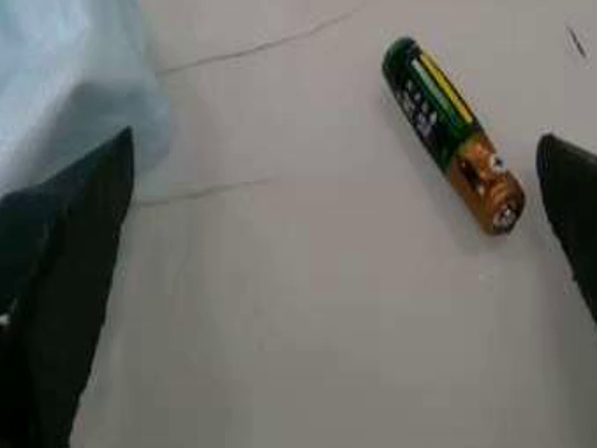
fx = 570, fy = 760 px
estimated depth of the surface at (372, 101) ... 14 centimetres
estimated depth of the surface at (545, 392) ... 10 centimetres
estimated depth of the surface at (11, 212) ... 9 centimetres
estimated depth of the surface at (134, 438) ... 10 centimetres
estimated depth of the surface at (273, 244) ... 12 centimetres
estimated depth of the surface at (279, 413) ... 11 centimetres
